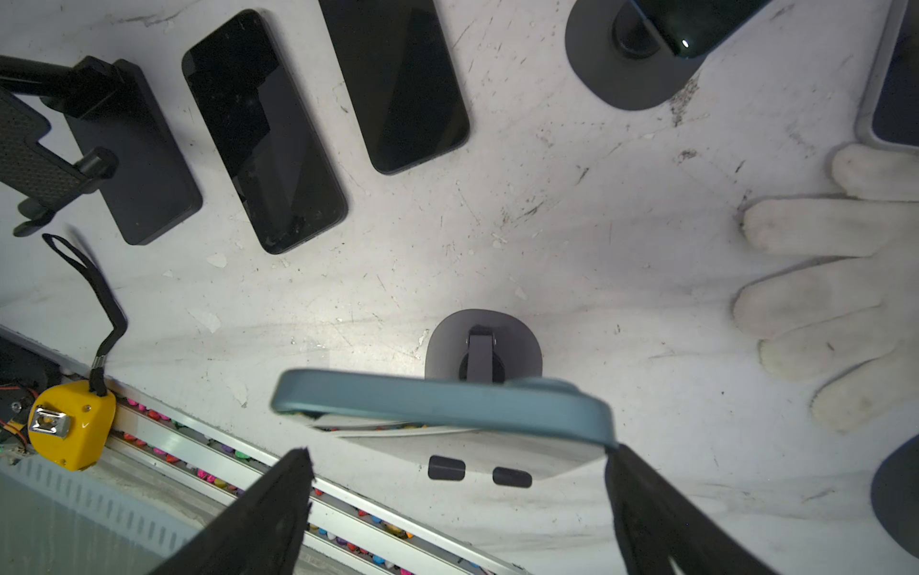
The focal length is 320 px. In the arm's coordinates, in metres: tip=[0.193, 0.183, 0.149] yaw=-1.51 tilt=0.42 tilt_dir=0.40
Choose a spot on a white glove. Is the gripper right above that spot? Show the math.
White glove: at (835, 278)
Going straight down, the gripper lands at: (483, 344)
Error right in the image: about 0.210 m
Error up in the image: about 0.046 m
Image right, in the arm's axes = (cos(yaw), sin(yaw)) = (cos(-1.51), sin(-1.51)) = (0.061, -0.998)
Image up, in the arm's axes = (-sin(yaw), cos(yaw)) = (0.998, 0.061)
Move = error right * image right + error up * image up = 0.210 * (0.061, -0.998) + 0.046 * (0.998, 0.061) = (0.059, -0.207) m
Goal = tip + move = (0.193, 0.183) + (0.059, -0.207) = (0.252, -0.024) m
Length of the move = sqrt(0.059^2 + (-0.207)^2) = 0.215 m
Lined up (within 0.02 m)? 0.215 >= 0.02, so no
